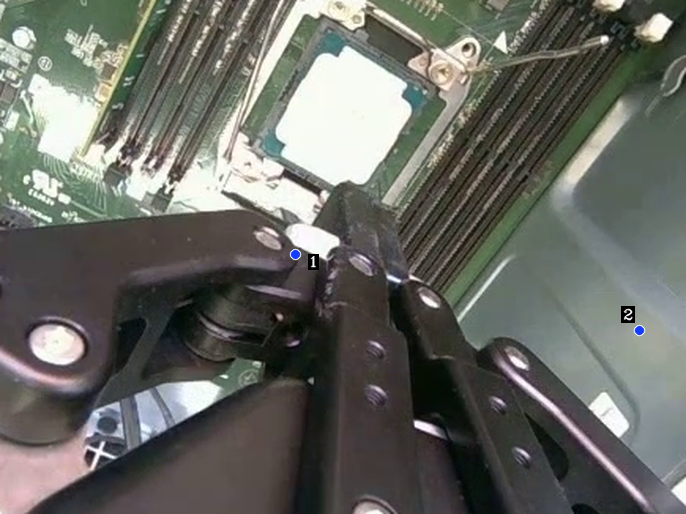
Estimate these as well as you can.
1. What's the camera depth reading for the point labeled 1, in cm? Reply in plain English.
Approximately 11.8 centimetres.
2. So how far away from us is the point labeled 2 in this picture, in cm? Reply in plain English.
It's 19.1 centimetres away.
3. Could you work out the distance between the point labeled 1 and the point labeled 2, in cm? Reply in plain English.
About 12.4 centimetres apart.
